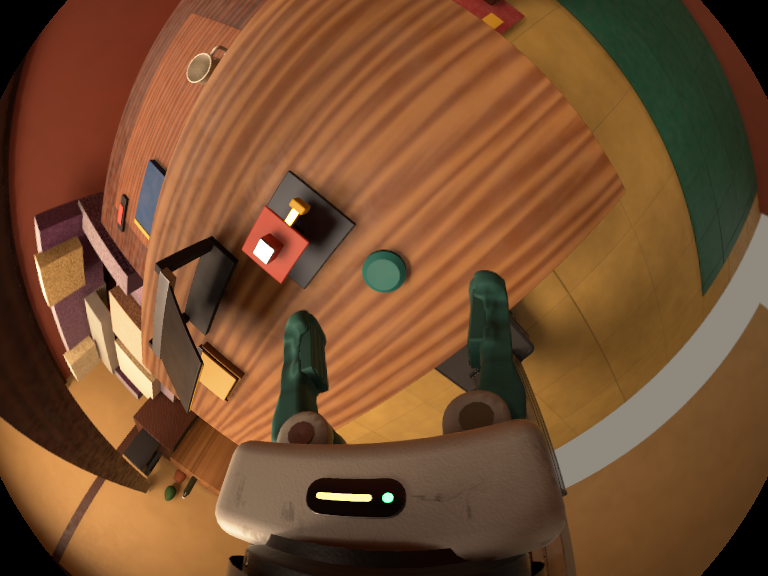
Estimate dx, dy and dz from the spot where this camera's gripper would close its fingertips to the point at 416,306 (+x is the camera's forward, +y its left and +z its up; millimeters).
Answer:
(252, -44, -17)

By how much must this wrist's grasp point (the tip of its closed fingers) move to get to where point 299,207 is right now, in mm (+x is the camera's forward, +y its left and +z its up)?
(135, 95, 96)

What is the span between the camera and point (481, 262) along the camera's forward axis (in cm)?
33.3

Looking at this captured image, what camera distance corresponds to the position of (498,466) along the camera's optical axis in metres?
0.033

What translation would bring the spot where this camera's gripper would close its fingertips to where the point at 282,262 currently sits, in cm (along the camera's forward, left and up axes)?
(16.7, 12.5, 4.0)

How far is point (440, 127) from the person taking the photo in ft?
0.872

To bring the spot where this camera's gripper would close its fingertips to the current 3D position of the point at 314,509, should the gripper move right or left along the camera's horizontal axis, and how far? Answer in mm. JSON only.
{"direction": "left", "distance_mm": 17}

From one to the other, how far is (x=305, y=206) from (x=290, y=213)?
0.82 inches

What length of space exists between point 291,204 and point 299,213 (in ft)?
0.045

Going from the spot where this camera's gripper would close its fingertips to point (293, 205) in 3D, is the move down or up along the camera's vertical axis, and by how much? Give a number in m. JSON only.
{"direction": "up", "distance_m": 0.099}

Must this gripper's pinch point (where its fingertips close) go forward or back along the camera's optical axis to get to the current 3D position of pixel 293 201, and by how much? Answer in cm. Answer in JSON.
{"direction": "forward", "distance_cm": 13.3}

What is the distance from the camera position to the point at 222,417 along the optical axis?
2.085 feet

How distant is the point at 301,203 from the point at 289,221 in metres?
0.027

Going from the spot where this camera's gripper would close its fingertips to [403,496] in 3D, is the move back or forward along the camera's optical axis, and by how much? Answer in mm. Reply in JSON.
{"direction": "back", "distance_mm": 89}

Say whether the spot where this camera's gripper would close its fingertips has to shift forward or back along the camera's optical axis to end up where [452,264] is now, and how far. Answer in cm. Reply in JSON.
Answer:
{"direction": "forward", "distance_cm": 21.8}

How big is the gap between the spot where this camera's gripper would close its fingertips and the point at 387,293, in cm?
24.9

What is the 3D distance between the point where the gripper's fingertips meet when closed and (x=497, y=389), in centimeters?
6.8

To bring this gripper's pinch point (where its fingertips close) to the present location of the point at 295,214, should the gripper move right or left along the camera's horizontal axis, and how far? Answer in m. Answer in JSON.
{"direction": "left", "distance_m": 0.102}

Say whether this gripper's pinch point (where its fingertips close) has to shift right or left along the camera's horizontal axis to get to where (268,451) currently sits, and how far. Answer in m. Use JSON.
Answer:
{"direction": "left", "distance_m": 0.031}

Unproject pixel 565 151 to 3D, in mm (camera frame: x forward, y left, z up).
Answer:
(249, -240, 181)
